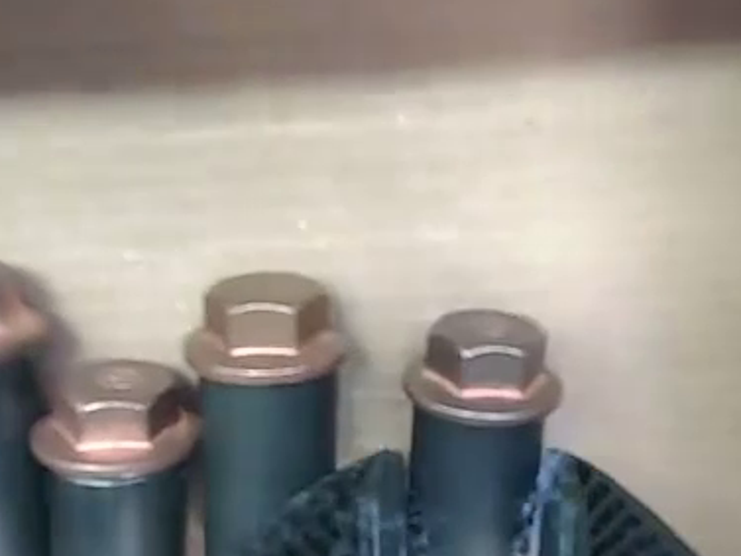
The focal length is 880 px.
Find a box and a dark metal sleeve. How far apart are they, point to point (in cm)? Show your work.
Box: pixel (708, 107), depth: about 12.0 cm
Dark metal sleeve: pixel (472, 472), depth: about 11.0 cm
Gap in the image plane: about 5.7 cm
Depth gap = 12.0 - 11.0 = 1.0 cm
Straight-line distance = sqrt(gap in the image plane^2 + depth gap^2) = sqrt(5.7^2 + 1.0^2) = 5.8 cm
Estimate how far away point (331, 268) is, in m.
0.13
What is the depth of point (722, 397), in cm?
13.2
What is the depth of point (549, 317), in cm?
12.8
